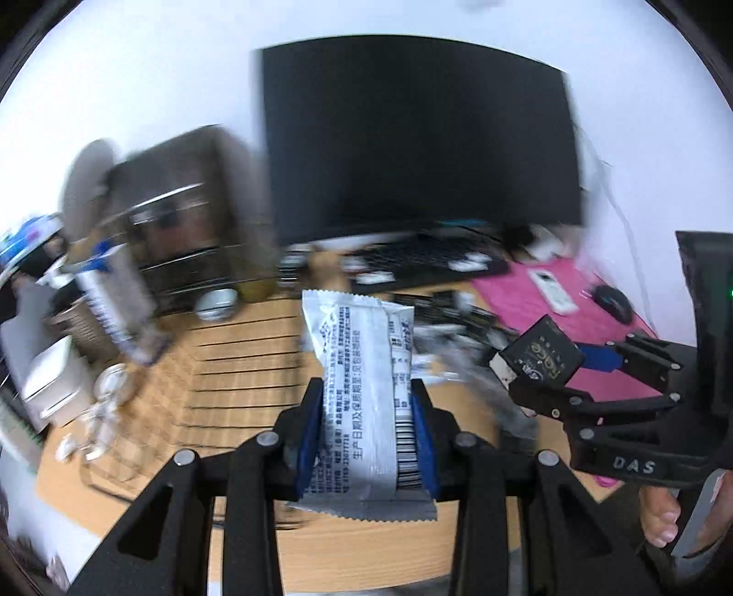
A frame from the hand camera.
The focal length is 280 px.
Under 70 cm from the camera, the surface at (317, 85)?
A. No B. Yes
B
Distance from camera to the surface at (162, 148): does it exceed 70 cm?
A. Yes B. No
B
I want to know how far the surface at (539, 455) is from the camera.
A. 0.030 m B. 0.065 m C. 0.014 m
B
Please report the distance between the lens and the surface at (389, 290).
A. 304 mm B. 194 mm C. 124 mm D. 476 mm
D
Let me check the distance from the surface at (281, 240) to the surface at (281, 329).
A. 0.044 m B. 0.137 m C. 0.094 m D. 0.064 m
B
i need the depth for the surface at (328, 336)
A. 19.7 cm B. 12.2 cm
B
